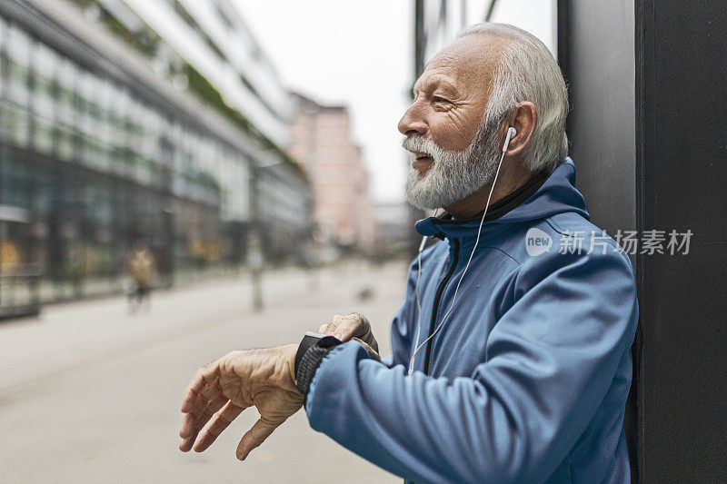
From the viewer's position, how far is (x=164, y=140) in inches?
1031

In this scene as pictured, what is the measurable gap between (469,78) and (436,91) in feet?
0.27

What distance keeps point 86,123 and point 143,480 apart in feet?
59.4

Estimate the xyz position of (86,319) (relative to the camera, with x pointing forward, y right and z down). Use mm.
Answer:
(15578, -7377, 2059)

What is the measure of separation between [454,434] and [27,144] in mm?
18392

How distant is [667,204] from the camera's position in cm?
129

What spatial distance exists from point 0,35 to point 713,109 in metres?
18.1

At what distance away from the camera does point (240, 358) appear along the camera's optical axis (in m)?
1.19

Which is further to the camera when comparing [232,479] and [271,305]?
[271,305]

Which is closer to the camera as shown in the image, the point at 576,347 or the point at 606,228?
the point at 576,347

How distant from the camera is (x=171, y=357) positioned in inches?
385

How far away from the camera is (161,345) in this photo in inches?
443

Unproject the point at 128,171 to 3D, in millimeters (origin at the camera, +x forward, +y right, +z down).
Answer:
(22266, -8952, -2701)

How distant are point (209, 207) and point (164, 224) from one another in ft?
20.6

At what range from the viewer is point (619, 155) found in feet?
4.65

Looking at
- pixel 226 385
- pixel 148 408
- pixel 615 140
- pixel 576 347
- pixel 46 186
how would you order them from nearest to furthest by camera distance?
1. pixel 576 347
2. pixel 226 385
3. pixel 615 140
4. pixel 148 408
5. pixel 46 186

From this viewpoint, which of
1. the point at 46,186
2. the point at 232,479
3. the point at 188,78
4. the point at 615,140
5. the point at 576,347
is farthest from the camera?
the point at 188,78

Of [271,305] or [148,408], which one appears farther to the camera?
[271,305]

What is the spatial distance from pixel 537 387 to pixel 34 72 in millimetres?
19187

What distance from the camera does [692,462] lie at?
132 cm

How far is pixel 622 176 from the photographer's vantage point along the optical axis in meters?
1.40

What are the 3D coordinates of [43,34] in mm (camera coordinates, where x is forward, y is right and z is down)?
(17219, -9440, -6133)

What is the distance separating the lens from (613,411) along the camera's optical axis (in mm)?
1173
